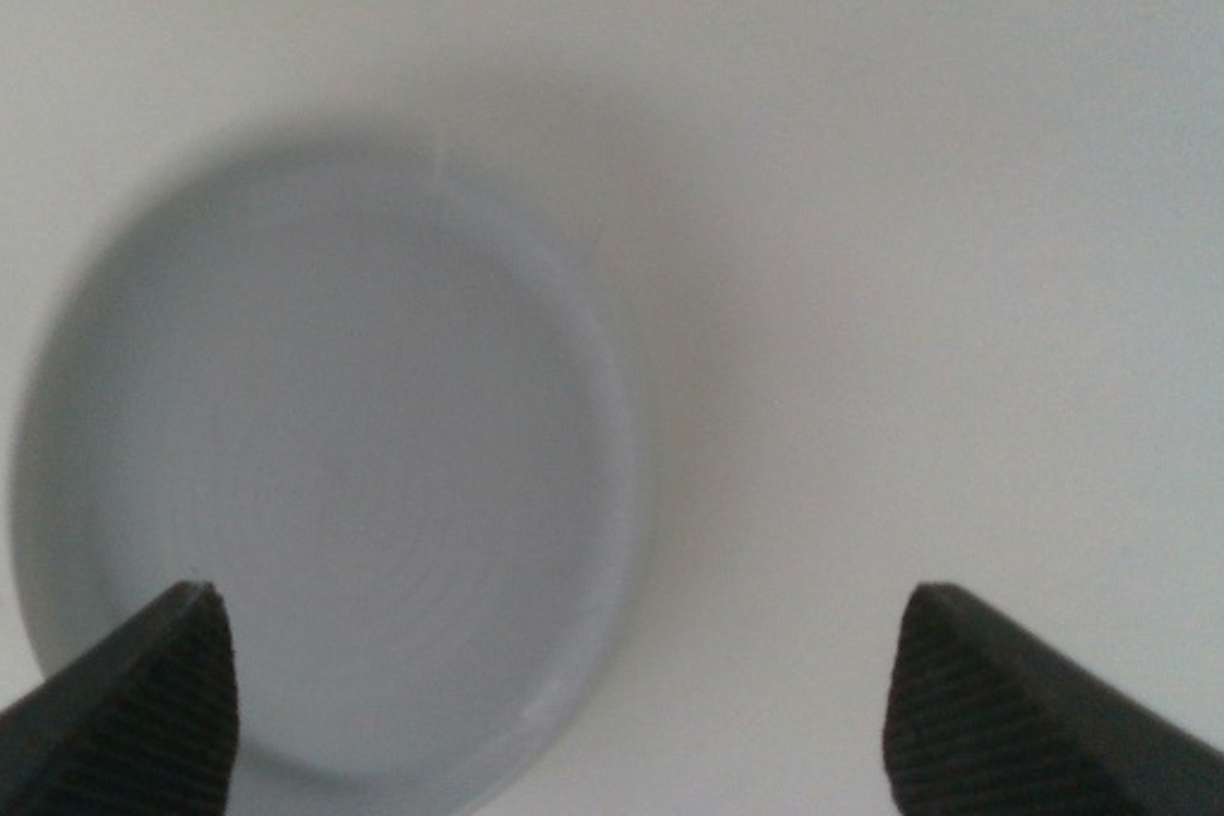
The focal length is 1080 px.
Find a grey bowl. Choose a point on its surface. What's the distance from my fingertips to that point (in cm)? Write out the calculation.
Where the fingertips would meet: pixel (552, 682), depth ~ 11.9 cm
Grey bowl: pixel (334, 418), depth ~ 30.6 cm
Forward = object depth - fingertip depth = 30.6 - 11.9 = 18.7 cm
Right of the fingertips ~ -5.0 cm
Down from the fingertips ~ -2.4 cm
Total distance = sqrt(forward**2 + right**2 + down**2) = sqrt(18.7**2 + (-5.0)**2 + (-2.4)**2) = 19.5 cm
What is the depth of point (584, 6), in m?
0.29
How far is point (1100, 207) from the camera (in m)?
0.26
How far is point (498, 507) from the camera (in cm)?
29.0
